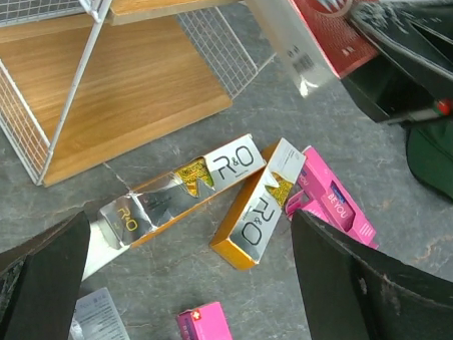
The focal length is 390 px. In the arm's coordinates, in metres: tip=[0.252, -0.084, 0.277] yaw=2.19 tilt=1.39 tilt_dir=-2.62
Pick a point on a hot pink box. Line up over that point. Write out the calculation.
Hot pink box: at (202, 326)
Going straight down, the gripper lands at: (57, 314)
Offset right in the image ≈ 0.137 m
Offset up in the image ≈ -0.006 m
Image right, in the arm's axes = (cos(yaw), sin(yaw)) = (cos(2.19), sin(2.19)) = (-0.580, 0.814)
Image up, in the arm's axes = (-sin(yaw), cos(yaw)) = (-0.814, -0.580)
Move = offset right × image right + offset up × image up = 0.137 × (-0.580, 0.814) + (-0.006) × (-0.814, -0.580) = (-0.075, 0.115) m
New position = tip + move = (0.252, -0.084) + (-0.075, 0.115) = (0.177, 0.031) m
Length of the move = √((-0.075)² + 0.115²) = 0.137 m
Lined up already (within 0.02 m)? 0.137 ≥ 0.02, so no
